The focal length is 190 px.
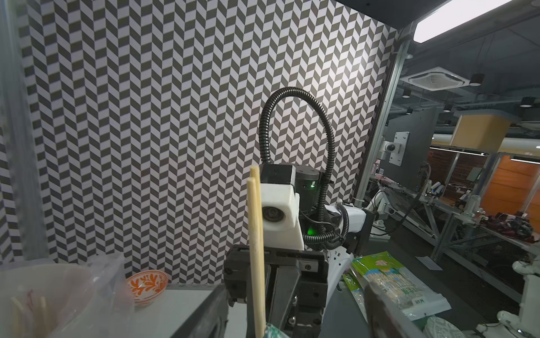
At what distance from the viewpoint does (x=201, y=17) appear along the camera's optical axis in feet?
1.622

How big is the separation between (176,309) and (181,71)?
649 millimetres

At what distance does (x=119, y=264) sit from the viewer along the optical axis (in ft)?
1.139

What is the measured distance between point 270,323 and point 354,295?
0.714 metres

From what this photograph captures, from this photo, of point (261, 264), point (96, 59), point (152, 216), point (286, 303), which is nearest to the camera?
point (261, 264)

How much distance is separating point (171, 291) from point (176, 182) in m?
0.335

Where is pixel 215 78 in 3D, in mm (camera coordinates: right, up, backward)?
(-203, 279, -542)

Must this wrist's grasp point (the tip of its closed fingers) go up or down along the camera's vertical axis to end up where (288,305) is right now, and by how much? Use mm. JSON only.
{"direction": "down", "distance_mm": 41}

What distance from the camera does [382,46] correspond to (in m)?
0.599

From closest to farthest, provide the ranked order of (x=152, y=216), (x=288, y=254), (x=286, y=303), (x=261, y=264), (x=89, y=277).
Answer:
(x=261, y=264), (x=286, y=303), (x=288, y=254), (x=89, y=277), (x=152, y=216)

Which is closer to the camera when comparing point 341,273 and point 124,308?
point 124,308

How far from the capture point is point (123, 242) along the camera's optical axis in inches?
24.23

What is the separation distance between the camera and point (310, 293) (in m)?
0.189

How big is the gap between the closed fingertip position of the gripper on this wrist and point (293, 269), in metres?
0.079

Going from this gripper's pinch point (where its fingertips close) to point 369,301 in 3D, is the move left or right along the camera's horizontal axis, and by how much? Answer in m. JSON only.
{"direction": "right", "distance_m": 0.036}

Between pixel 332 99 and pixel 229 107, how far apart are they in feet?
1.077

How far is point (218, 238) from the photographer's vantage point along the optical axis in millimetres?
680

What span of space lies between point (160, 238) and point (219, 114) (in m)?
0.438

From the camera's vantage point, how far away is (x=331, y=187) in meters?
0.702

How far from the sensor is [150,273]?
23.76 inches

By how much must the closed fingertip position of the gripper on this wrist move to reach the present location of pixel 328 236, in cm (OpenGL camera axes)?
(6.3, -2.7, -19.5)

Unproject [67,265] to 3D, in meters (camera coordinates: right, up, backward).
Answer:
(-0.417, -0.146, -0.357)

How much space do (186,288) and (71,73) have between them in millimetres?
651

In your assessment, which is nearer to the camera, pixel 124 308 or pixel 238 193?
pixel 124 308

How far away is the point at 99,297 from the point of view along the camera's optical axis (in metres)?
0.307

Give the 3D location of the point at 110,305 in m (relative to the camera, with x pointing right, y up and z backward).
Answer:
(-0.297, -0.193, -0.316)
